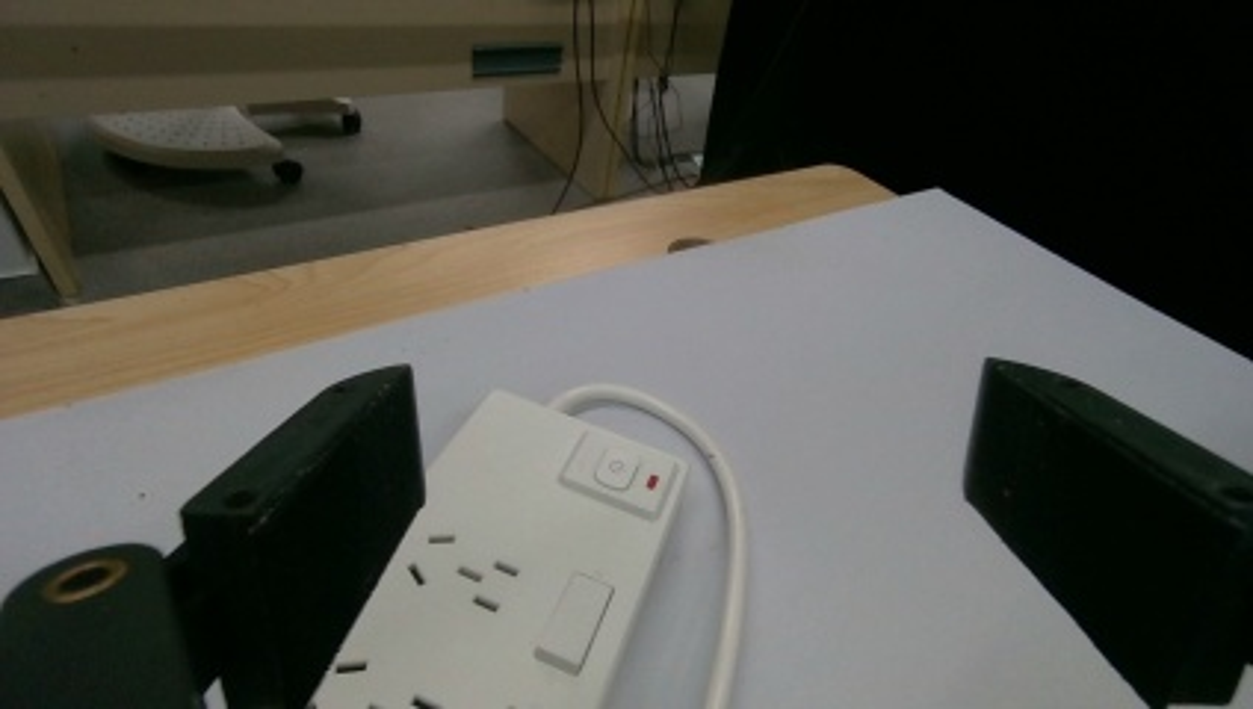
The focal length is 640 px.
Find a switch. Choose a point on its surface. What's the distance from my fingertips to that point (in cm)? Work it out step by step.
Where the fingertips would meet: pixel (682, 397), depth ≈ 11.4 cm
Switch: pixel (568, 636), depth ≈ 18.6 cm
Forward = object depth − fingertip depth = 18.6 − 11.4 = 7.2 cm
Right of the fingertips ≈ -2.7 cm
Down from the fingertips ≈ 7.5 cm
Straight-line distance = √(forward² + right² + down²) = √(7.2² + (-2.7)² + 7.5²) = 10.7 cm
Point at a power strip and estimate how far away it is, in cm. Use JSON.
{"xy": [497, 612], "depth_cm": 18.9}
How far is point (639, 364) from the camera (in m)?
0.320
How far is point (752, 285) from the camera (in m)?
0.390
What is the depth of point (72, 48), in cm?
97.7
